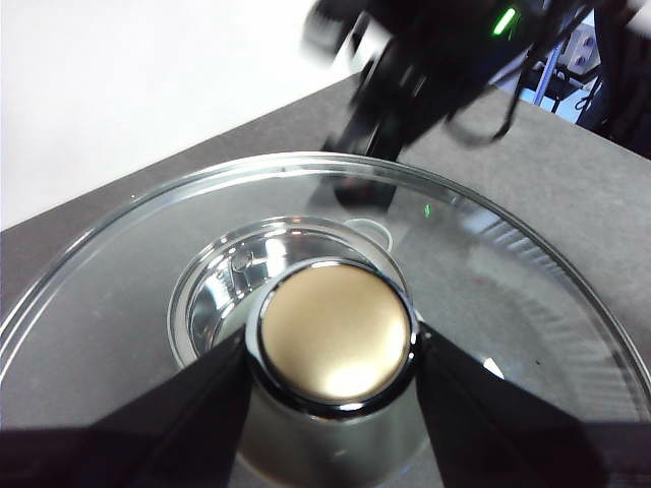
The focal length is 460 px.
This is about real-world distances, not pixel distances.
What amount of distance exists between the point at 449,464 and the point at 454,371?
2.1 centimetres

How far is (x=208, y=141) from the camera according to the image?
874mm

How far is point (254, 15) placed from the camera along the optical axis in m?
0.802

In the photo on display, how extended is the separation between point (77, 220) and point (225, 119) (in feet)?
1.059

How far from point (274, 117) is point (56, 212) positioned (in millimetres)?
434

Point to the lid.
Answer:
(122, 295)

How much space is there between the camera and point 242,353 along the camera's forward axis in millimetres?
111

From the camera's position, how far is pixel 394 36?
0.982ft

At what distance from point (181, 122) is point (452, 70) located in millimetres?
630

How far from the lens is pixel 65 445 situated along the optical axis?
5.5cm

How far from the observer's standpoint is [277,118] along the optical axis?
939mm

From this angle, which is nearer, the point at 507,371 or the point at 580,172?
the point at 507,371

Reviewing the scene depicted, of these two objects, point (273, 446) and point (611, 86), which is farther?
point (611, 86)

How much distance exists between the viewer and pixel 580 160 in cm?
85.2

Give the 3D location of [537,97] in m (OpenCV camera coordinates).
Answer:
(0.604, -0.436, 1.371)

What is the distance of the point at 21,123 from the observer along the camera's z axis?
24.83 inches

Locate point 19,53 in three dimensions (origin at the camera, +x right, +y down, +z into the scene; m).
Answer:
(-0.395, -0.242, 0.582)

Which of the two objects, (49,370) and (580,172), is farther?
(580,172)

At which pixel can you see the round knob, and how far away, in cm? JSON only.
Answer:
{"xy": [336, 337], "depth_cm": 10.8}
